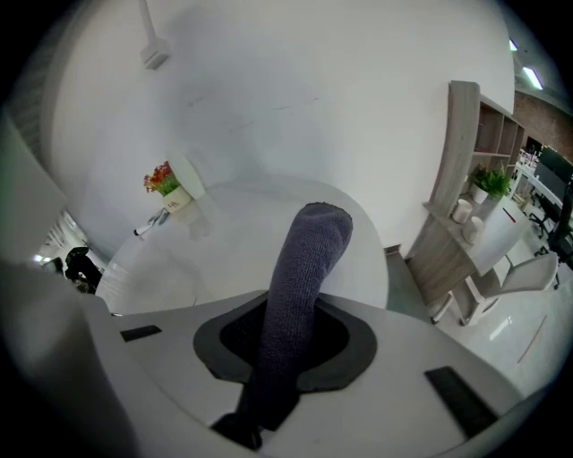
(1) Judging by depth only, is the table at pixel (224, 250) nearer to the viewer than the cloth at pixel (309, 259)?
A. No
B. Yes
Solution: A. No
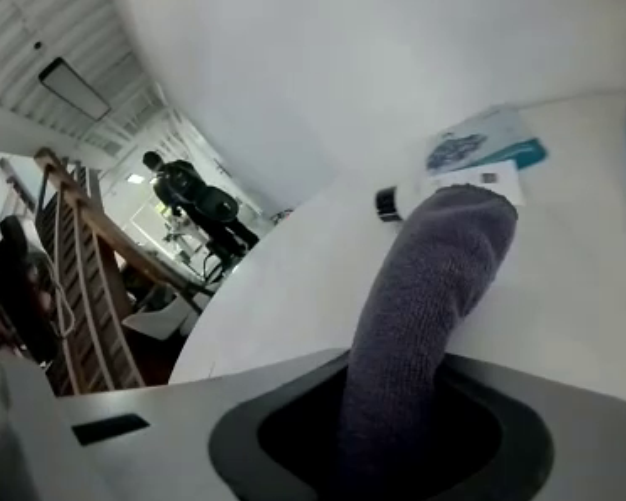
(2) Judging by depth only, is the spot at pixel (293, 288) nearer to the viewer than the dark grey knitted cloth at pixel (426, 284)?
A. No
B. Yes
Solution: A. No
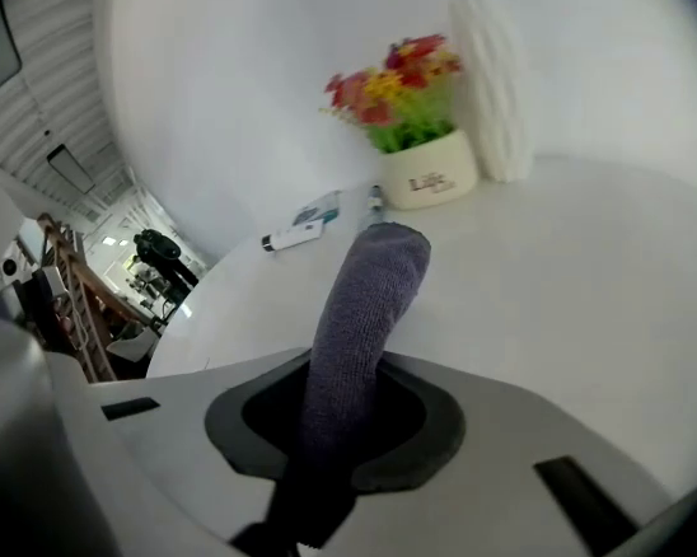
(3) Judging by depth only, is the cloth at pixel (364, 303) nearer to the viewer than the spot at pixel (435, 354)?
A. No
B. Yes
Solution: B. Yes
